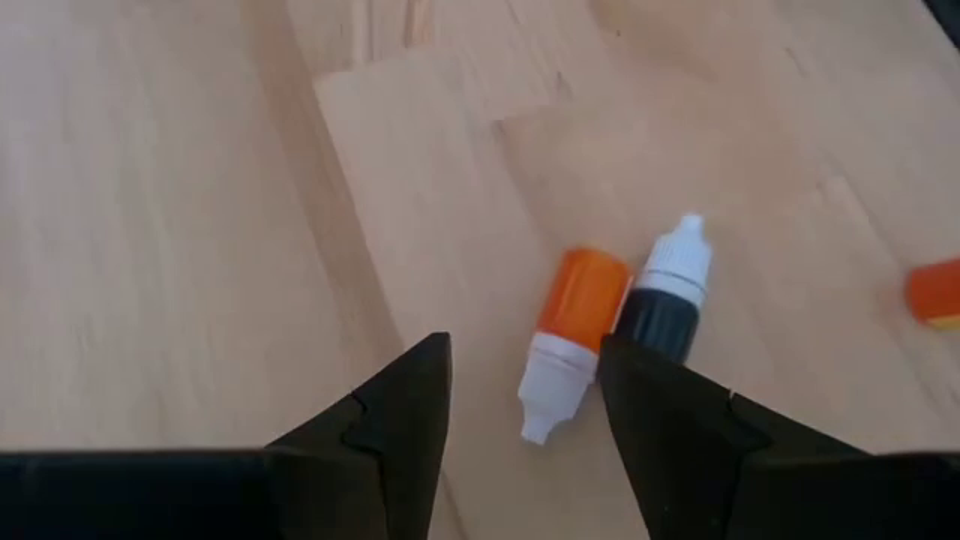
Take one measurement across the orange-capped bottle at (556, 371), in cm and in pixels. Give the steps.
True span ≈ 5.2 cm
Opposite edges: (530, 439), (603, 252)
Span in the image = √((603 − 530)² + (439 − 252)²) = 201 px
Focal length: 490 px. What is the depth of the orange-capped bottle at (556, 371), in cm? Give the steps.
Depth = focal length × true span ÷ span in the image = 490 × 5.2 ÷ 201 = 12.7 cm
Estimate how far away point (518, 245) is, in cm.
14.1
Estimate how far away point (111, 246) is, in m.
0.14
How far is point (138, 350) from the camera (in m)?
0.13
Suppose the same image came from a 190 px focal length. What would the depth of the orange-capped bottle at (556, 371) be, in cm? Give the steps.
Depth = focal length × true span ÷ span in the image = 190 × 5.2 ÷ 201 = 4.9 cm
